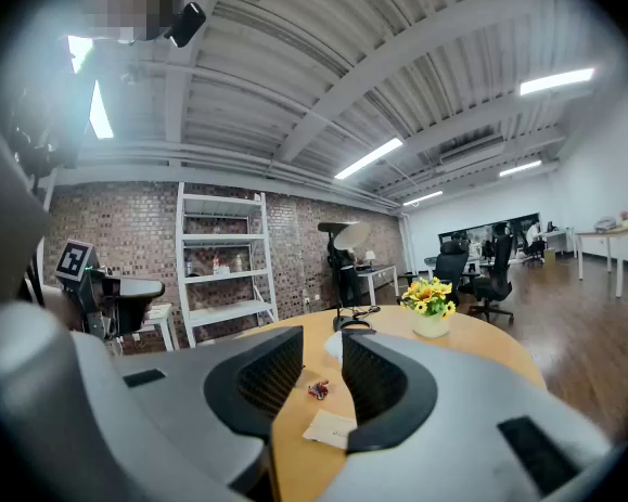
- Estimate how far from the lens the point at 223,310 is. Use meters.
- 1.697 meters.
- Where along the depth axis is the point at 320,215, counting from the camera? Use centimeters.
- 330.4 centimeters.
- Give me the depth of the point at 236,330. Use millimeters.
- 2033 millimeters.
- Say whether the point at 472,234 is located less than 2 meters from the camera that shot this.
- No.
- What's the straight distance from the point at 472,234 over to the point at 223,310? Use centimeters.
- 599.8 centimeters.
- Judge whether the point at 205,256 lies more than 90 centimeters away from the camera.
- Yes.
